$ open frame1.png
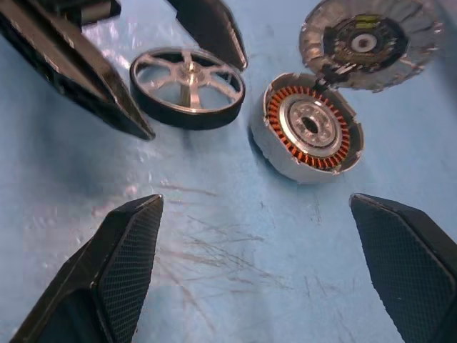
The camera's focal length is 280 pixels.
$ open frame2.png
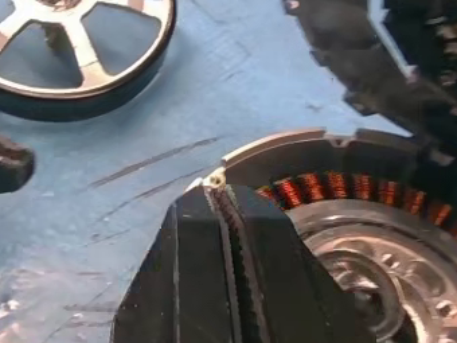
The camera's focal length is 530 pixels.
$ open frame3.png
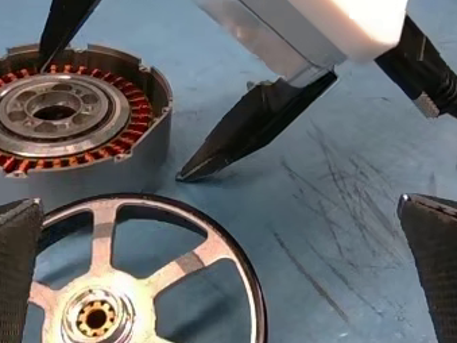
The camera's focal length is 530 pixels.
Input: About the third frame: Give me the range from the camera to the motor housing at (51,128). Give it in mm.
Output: 192 mm
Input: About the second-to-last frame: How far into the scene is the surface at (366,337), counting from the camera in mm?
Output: 68 mm
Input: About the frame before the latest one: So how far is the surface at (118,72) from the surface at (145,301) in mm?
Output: 131 mm
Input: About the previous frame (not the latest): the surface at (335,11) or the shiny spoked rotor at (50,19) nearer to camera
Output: the surface at (335,11)
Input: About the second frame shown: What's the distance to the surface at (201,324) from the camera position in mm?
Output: 64 mm
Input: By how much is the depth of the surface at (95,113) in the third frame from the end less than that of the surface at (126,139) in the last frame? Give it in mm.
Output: 82 mm
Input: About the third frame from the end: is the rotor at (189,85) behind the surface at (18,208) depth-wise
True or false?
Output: true
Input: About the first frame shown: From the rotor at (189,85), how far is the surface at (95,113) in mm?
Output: 98 mm
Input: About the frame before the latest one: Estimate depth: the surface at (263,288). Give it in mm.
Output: 70 mm
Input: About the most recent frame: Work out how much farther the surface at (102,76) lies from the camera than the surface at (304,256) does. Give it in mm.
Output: 37 mm
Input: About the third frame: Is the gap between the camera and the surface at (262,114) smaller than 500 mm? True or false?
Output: true
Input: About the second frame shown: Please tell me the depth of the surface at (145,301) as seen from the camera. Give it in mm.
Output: 68 mm
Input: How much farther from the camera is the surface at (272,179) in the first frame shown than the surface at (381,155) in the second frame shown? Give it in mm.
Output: 90 mm
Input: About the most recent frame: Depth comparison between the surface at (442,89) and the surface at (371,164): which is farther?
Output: the surface at (371,164)
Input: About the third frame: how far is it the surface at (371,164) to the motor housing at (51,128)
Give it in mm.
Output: 138 mm
